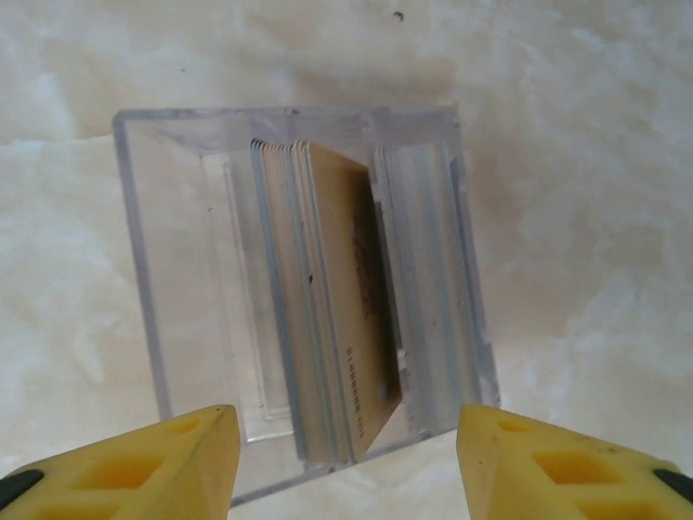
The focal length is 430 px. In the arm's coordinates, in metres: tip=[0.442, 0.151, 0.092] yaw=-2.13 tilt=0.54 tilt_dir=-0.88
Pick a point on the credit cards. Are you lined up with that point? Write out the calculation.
Credit cards: at (330, 314)
Spot straight below the gripper: (336, 405)
Error right in the image ~ -0.001 m
Error up in the image ~ 0.023 m
Image right, in the arm's axes = (cos(yaw), sin(yaw)) = (cos(-2.13), sin(-2.13)) = (-0.531, -0.848)
Image up, in the arm's axes = (-sin(yaw), cos(yaw)) = (0.848, -0.531)
Move = error right * image right + error up * image up = -0.001 * (-0.531, -0.848) + 0.023 * (0.848, -0.531) = (0.020, -0.011) m
Target = tip + move = (0.442, 0.151) + (0.020, -0.011) = (0.462, 0.140) m
Length of the move = sqrt(0.020**2 + (-0.011)**2) = 0.023 m
Lined up (within 0.02 m)? 0.023 >= 0.02, so no
